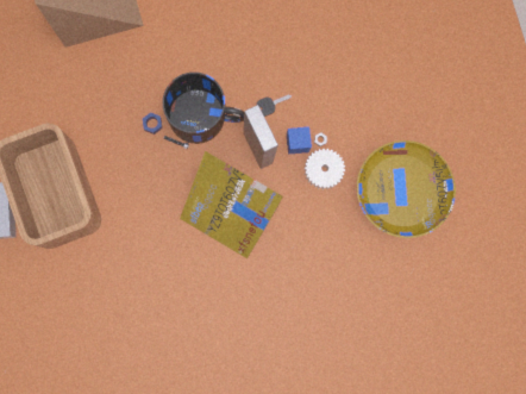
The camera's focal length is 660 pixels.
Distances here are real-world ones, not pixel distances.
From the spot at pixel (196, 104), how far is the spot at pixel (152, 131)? approx. 0.075 m
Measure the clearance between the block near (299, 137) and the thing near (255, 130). approx. 0.026 m
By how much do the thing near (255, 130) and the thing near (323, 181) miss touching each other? approx. 0.045 m
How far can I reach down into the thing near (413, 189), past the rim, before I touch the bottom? approx. 0.017 m
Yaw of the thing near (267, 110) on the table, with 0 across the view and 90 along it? approx. 23 degrees
